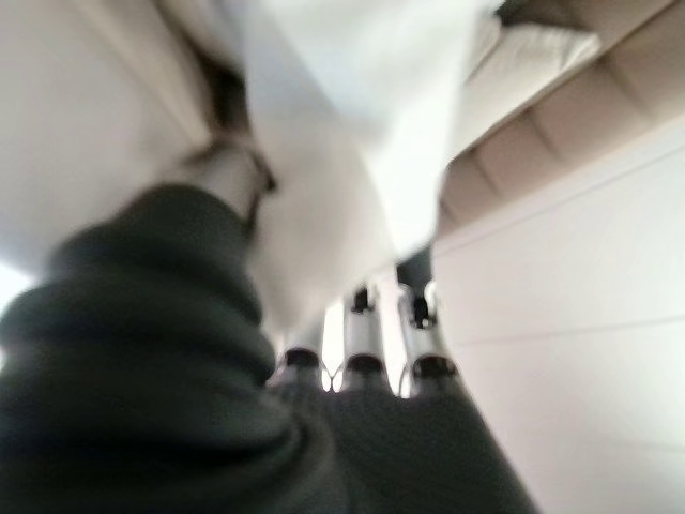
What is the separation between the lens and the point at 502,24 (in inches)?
33.53

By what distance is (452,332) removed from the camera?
1.561 meters

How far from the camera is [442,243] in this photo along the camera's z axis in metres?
1.414

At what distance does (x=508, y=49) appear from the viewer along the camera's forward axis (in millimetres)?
806

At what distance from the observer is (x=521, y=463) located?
1.478 metres
